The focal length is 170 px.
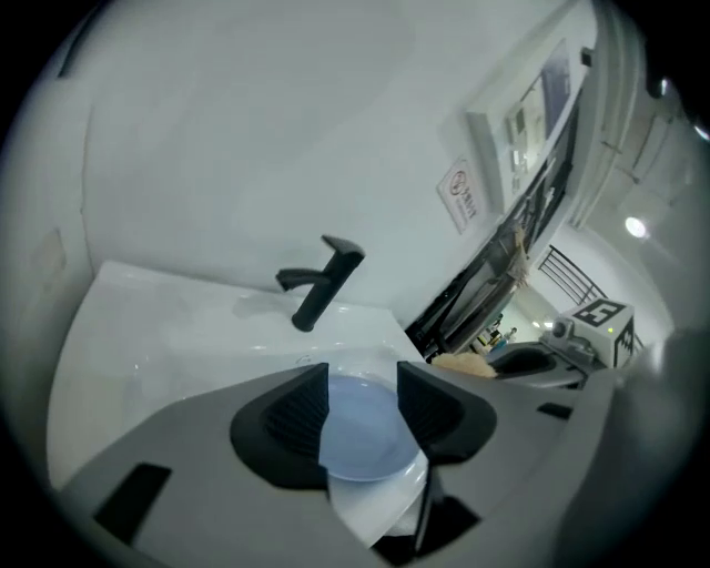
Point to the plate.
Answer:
(361, 443)

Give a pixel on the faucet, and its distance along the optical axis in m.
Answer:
(322, 282), 0.240 m

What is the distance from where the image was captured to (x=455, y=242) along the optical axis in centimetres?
51.4

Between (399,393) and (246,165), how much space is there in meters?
0.28

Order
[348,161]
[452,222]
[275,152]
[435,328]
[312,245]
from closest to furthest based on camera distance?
[275,152]
[348,161]
[312,245]
[452,222]
[435,328]

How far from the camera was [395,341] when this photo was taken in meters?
0.47

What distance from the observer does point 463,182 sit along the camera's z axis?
1.157ft

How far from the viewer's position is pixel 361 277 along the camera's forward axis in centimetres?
41.5

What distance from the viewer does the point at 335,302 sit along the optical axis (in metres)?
0.41

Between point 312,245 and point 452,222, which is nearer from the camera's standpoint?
point 312,245

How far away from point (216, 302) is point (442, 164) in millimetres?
500

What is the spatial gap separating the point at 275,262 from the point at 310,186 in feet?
0.46

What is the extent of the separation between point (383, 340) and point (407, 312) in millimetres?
273

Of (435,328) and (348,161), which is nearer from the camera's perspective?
(348,161)

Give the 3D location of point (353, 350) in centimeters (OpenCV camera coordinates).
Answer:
(-0.5, 14.9, 36.0)

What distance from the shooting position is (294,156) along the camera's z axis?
0.617 ft

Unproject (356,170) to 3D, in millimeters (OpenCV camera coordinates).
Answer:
(2, -184, 241)

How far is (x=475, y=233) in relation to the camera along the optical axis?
1.731 feet

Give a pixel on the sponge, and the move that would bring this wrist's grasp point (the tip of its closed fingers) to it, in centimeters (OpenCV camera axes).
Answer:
(466, 361), offset (8.8, 1.4, 1.2)

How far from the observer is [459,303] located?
0.81 metres
